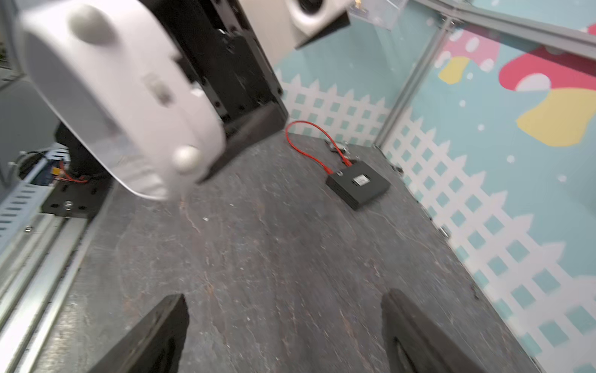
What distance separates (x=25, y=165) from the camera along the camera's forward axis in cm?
39.3

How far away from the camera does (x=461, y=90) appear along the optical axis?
67.1 centimetres

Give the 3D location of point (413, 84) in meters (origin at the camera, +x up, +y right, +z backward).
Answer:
(0.296, 0.353, -0.784)

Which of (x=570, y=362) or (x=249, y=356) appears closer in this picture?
(x=249, y=356)

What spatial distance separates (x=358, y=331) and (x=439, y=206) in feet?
1.485

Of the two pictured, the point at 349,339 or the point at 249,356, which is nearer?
the point at 249,356

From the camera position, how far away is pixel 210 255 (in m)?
0.404

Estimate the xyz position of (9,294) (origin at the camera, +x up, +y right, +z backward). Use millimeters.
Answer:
(-116, -333, -281)

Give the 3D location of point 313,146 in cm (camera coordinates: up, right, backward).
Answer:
(11.6, 4.5, -76.8)

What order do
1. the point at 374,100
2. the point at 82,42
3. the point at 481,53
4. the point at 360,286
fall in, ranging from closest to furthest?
the point at 82,42 < the point at 360,286 < the point at 481,53 < the point at 374,100

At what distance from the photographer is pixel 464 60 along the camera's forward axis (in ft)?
2.194

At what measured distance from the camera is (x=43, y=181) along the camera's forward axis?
38.6 centimetres

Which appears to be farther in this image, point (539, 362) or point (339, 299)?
point (539, 362)

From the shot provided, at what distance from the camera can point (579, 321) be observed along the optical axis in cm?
46.6

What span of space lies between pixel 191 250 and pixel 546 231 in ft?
2.103

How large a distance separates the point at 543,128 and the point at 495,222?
0.651ft

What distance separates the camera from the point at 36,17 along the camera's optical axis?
79mm

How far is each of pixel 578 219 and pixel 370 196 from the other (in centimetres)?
34.7

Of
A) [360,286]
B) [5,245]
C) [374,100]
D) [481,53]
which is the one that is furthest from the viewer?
[374,100]

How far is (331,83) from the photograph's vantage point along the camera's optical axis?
2.464 ft

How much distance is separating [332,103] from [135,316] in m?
0.696

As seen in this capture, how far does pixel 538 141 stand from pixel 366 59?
0.430 meters

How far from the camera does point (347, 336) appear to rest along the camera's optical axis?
39.2 cm
